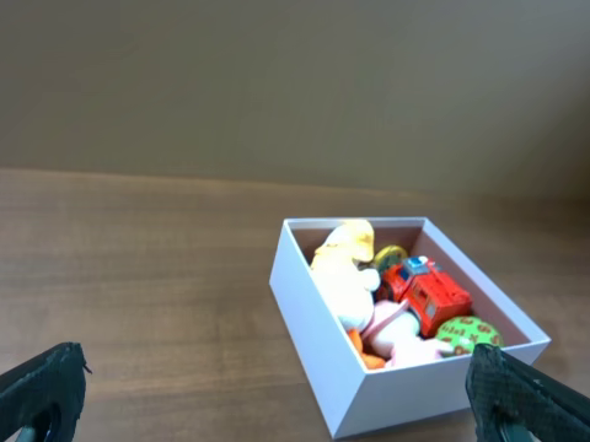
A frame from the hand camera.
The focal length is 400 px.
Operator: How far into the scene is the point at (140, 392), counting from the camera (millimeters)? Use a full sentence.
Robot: In camera coordinates, the point at (140, 392) has a depth of 327 mm.
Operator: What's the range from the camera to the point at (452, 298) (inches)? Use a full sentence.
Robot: In camera coordinates, the point at (452, 298) has a depth of 15.9 in.
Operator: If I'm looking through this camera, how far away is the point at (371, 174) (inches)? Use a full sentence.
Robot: The depth of the point at (371, 174) is 29.1 in.
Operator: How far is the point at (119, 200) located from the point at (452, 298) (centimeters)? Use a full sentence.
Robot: The distance from the point at (119, 200) to the point at (452, 298) is 44.5 cm.
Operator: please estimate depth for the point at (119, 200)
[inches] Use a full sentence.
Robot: Relative to the camera, the point at (119, 200) sits at a depth of 21.8 in.
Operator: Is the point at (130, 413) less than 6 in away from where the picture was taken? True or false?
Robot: false
